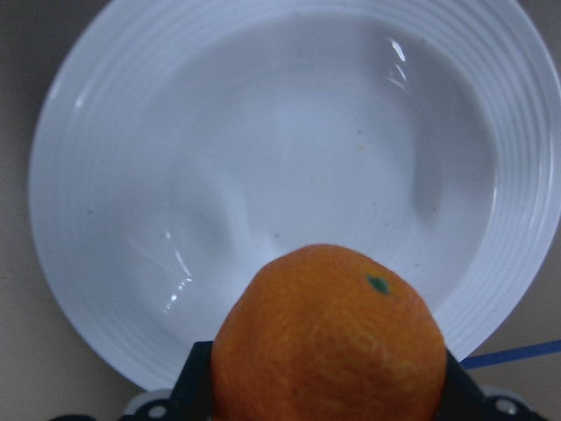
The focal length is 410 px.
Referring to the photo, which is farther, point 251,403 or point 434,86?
point 434,86

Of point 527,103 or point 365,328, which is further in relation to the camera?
point 527,103

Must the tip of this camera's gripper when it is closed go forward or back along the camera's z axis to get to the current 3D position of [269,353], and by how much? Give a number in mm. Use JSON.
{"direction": "back", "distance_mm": 35}

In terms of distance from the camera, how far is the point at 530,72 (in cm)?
15.8

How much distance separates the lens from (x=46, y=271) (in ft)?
0.537

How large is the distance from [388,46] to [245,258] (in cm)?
11.6

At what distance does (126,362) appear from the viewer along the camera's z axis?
7.29 inches

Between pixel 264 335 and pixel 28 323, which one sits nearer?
pixel 264 335

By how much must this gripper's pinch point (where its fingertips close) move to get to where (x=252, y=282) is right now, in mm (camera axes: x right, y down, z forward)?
(-23, -31, -11)

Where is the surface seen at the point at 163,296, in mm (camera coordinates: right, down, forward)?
(-55, 39, 186)

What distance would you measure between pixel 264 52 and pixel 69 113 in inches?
2.92

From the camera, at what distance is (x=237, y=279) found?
0.686ft

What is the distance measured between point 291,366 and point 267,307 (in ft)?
0.066

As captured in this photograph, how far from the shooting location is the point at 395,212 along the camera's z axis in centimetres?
20.6

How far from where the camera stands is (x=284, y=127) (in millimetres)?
183

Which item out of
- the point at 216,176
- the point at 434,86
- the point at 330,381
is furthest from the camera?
the point at 216,176

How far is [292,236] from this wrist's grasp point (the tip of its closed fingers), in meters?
0.064

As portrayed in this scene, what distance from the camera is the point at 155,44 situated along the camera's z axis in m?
0.141

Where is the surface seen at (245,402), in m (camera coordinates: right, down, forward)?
(-0.011, 0.058, 0.124)

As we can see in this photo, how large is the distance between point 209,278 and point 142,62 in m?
0.106

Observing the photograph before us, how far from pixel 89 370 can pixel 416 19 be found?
0.234 meters

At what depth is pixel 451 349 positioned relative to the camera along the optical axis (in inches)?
8.16

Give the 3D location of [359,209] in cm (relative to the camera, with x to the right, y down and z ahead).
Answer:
(3.9, -0.2, 20.4)

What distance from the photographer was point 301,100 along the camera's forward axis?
0.177 meters

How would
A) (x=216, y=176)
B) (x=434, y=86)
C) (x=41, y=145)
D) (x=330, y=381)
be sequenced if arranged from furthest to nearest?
(x=216, y=176) > (x=434, y=86) > (x=41, y=145) > (x=330, y=381)

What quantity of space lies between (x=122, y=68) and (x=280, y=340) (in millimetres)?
107

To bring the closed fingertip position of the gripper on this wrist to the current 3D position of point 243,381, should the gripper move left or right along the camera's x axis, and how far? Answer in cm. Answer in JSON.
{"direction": "left", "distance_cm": 2.5}
